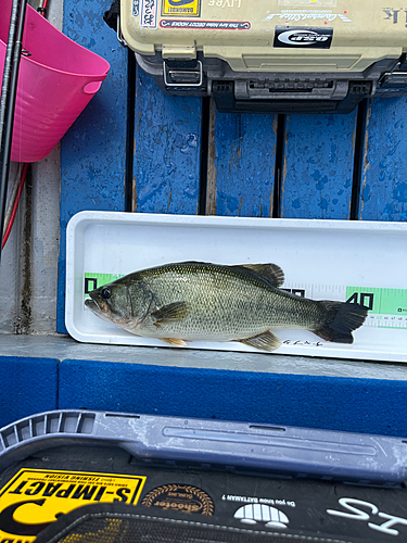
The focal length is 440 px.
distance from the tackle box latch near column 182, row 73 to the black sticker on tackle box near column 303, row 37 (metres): 0.166
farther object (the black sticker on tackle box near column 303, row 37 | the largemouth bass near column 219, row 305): largemouth bass
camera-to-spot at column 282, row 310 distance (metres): 0.659
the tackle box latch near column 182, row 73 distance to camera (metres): 0.597
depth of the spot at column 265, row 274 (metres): 0.686
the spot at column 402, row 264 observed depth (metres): 0.701
